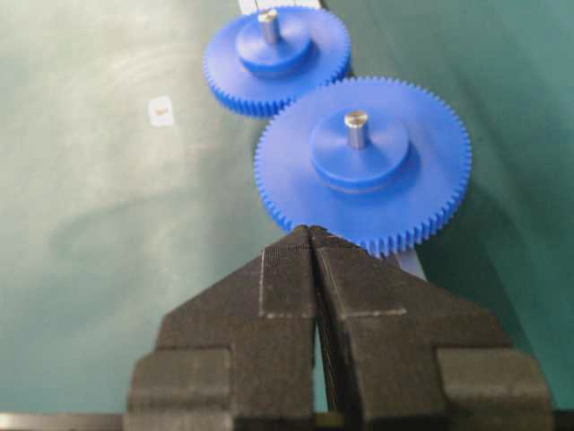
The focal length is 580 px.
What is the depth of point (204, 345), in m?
0.088
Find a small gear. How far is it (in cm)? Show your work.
Location: (272, 56)
Edges: (211, 90), (340, 20)
Apparent size = √((340 - 211)² + (90 - 20)²) = 147 px
Real size ≈ 9.9 cm
Distance from the camera = focal length · real size / apparent size = 580 · 9.9 / 147 = 39.1 cm
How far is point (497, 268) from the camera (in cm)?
33.2
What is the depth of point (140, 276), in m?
0.371
